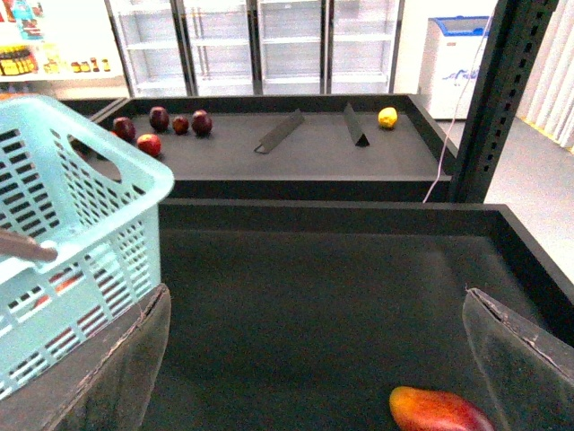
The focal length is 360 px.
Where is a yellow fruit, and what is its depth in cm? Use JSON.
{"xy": [388, 116], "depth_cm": 127.9}
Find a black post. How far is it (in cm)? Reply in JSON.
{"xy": [502, 90], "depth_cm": 63.6}
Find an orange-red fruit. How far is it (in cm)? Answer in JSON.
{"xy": [440, 411], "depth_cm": 42.6}
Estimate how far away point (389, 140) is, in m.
1.200
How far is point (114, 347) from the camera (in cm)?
7.2
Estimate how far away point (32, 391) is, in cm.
6.1
